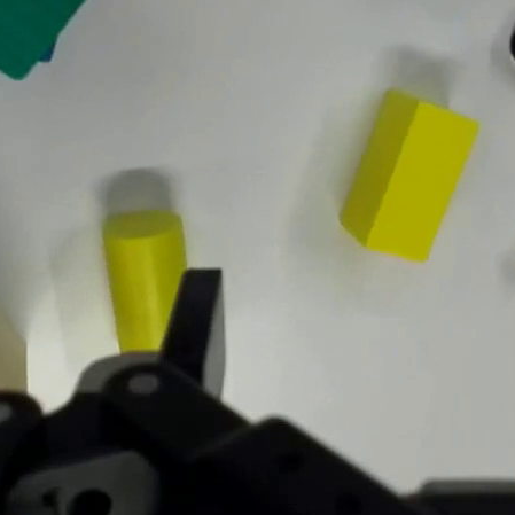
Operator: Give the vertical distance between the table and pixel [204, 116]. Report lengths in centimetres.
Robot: 0.0 cm
